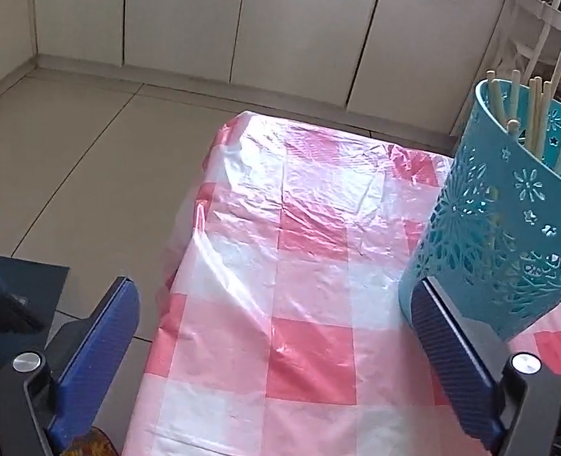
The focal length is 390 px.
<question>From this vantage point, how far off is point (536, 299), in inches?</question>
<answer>7.3 inches</answer>
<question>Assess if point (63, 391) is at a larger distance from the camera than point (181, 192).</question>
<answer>no</answer>
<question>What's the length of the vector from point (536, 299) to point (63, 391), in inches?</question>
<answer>8.7 inches</answer>
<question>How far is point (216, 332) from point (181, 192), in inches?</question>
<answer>28.7 inches</answer>
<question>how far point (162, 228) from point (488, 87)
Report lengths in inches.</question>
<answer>29.5 inches</answer>
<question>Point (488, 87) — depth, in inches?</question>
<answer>7.7 inches</answer>
